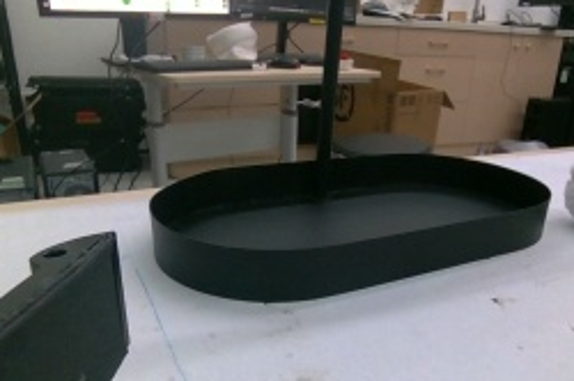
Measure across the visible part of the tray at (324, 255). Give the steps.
True size ≈ 25.1 cm
Edges: (155, 242), (544, 211)
Apparent size = √((544 - 155)² + (242 - 211)²) = 390 px
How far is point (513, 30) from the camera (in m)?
3.174
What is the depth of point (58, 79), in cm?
249.0
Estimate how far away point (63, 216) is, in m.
0.366
